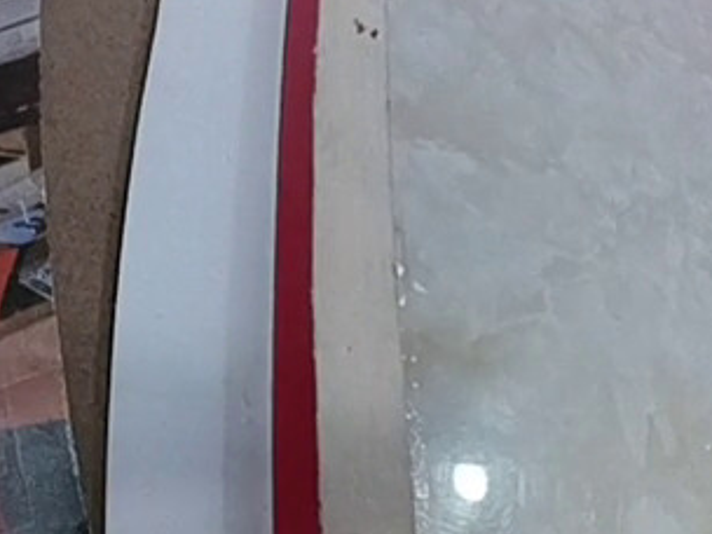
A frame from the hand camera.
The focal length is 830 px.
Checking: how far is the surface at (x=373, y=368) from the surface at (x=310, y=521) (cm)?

2.4

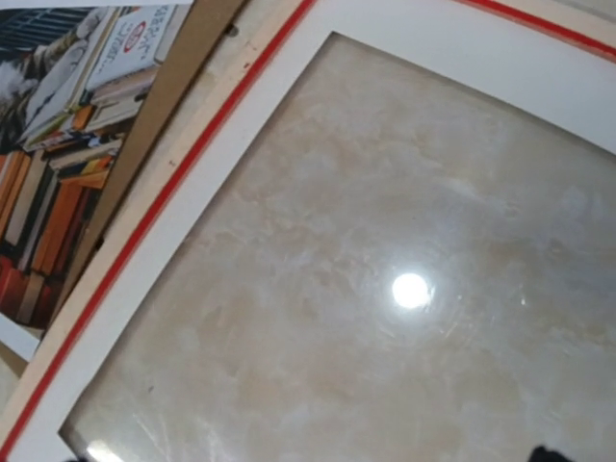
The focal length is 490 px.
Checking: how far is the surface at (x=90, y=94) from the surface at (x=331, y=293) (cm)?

25.2

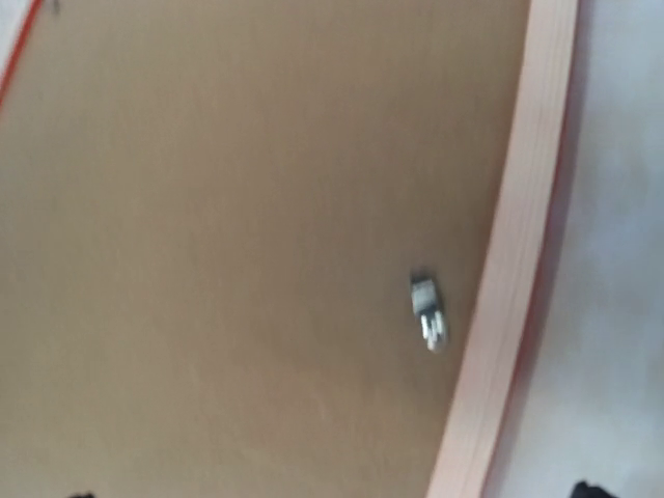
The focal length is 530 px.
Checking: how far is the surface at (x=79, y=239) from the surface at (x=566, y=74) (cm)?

22.1

